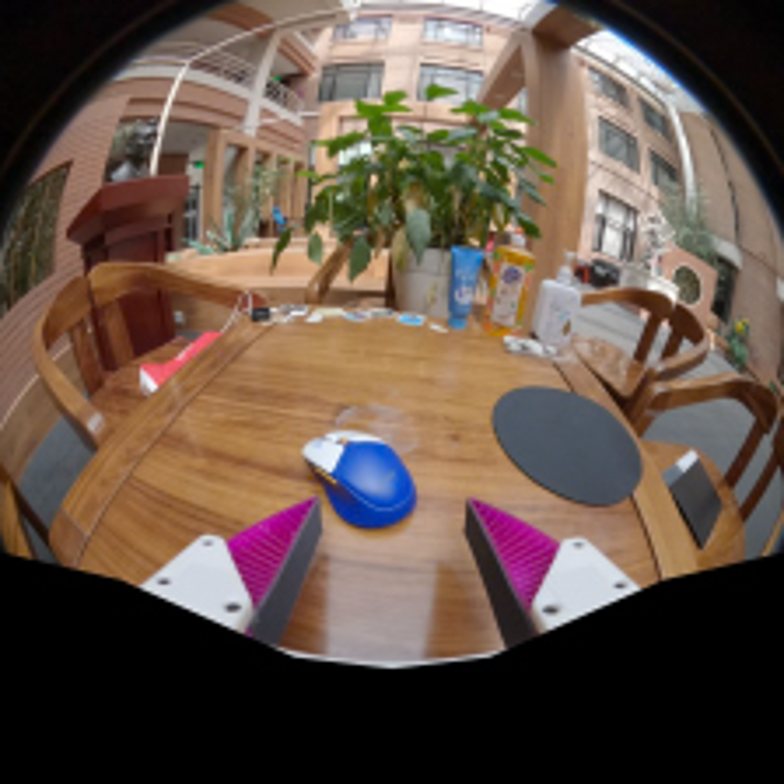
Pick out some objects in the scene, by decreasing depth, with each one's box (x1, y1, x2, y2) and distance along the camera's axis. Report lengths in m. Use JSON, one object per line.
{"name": "wooden chair", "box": [304, 245, 396, 308], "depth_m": 0.881}
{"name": "orange bottle", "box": [483, 234, 536, 336], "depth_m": 0.541}
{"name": "red and white box", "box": [140, 332, 220, 396], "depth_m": 0.529}
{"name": "blue tube", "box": [448, 245, 483, 329], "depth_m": 0.520}
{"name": "white pump bottle", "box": [532, 252, 581, 346], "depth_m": 0.516}
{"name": "black round mouse pad", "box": [494, 385, 640, 504], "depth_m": 0.306}
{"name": "blue computer mouse", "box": [304, 430, 416, 528], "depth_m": 0.210}

